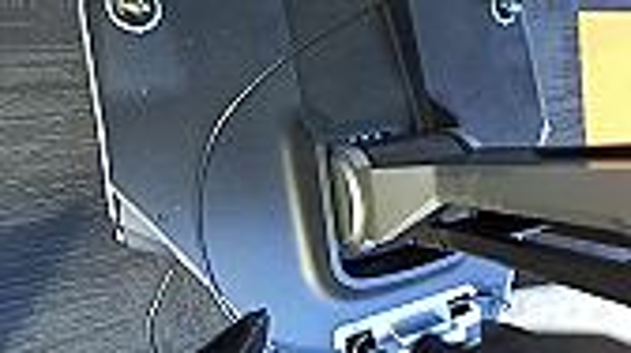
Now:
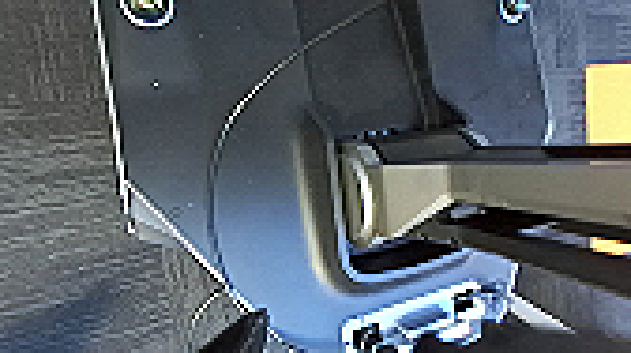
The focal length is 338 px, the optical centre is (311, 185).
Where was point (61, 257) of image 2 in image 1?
[33, 173]
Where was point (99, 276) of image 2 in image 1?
[73, 195]
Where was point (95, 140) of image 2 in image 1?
[69, 53]
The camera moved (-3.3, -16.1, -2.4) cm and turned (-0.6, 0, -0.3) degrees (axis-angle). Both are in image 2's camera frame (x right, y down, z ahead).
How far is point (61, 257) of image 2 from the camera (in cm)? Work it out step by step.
In image 1: (33, 173)
Lens distortion: small
With the camera's turn undone = (33, 173) rotated by (0.6, 0, 0.3) degrees = (33, 168)
Disparity in y = 168 - 257 = -89 px
Pixels from centre = 168 - 185 = -17 px
Depth = (focal length × move down - pixels from centre × move ahead) / disparity = (338 × (-16.1) - (-17) × (-2.4)) / (-89) = (-5441.8 - 40.8) / (-89) = -5482.6 / (-89) = 61.6 cm
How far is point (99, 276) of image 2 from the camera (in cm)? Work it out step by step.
In image 1: (73, 195)
Lens distortion: small
With the camera's turn undone = (73, 195) rotated by (0.6, 0, 0.3) degrees = (73, 190)
Disparity in y = 190 - 276 = -86 px
Pixels from centre = 190 - 185 = 5 px
Depth = (focal length × move down - pixels from centre × move ahead) / disparity = (338 × (-16.1) - 5 × (-2.4)) / (-86) = (-5441.8 - (-12)) / (-86) = -5429.8 / (-86) = 63.1 cm
